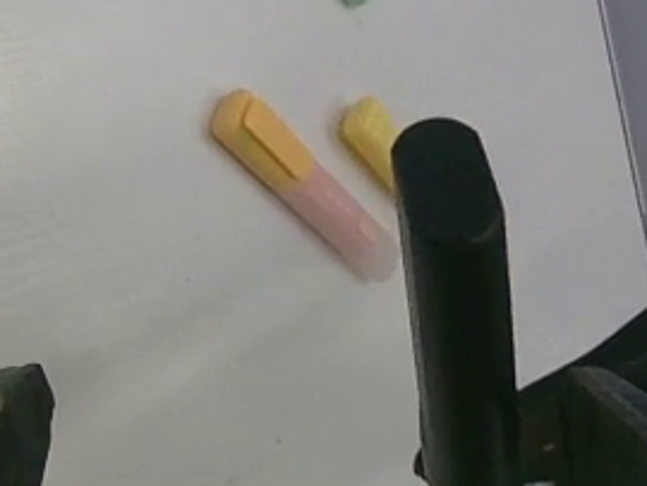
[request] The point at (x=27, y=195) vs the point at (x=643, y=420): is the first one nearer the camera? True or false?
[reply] False
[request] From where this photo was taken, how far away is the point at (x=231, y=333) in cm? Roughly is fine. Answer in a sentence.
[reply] The point at (x=231, y=333) is at a depth of 37 cm.
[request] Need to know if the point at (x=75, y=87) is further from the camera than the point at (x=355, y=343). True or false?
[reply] False
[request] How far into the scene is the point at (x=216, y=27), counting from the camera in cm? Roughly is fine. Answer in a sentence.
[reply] Along the camera's viewing axis, the point at (x=216, y=27) is 38 cm out.
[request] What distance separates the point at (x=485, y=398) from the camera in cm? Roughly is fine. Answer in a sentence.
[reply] Looking through the camera, the point at (x=485, y=398) is about 13 cm away.
